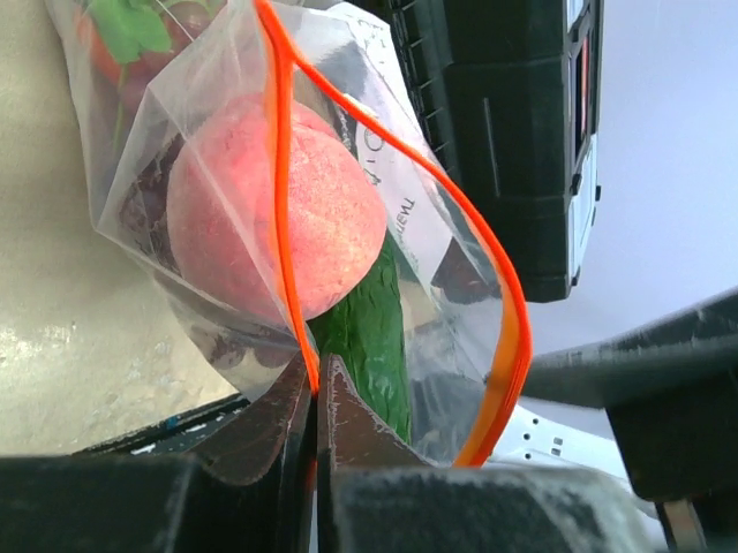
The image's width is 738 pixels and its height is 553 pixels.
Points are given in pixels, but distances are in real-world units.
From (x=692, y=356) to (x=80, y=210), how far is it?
0.963 feet

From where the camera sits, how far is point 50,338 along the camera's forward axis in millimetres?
263

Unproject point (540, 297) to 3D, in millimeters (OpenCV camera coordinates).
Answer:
(172, 22, 510)

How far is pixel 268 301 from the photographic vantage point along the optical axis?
0.15 meters

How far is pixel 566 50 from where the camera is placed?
13.30 inches

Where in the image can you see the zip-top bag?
(137, 150)

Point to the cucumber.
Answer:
[369,334]

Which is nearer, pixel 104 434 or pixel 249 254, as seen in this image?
pixel 249 254

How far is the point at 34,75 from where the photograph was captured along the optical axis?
238 mm

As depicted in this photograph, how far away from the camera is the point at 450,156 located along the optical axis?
1.359ft

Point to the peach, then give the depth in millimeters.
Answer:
[242, 218], 145 millimeters

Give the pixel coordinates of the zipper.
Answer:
(281, 174)

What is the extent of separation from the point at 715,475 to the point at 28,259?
0.32 m

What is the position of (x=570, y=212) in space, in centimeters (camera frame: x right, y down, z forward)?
(17.4, -5.6, 44.0)

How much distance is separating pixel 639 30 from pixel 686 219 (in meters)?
0.27

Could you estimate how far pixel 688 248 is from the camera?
0.68m

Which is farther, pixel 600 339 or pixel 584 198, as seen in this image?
pixel 600 339

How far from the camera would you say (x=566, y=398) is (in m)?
0.19

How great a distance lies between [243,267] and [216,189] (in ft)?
0.08

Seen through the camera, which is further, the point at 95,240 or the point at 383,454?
the point at 95,240

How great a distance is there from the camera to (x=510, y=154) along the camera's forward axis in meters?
0.40
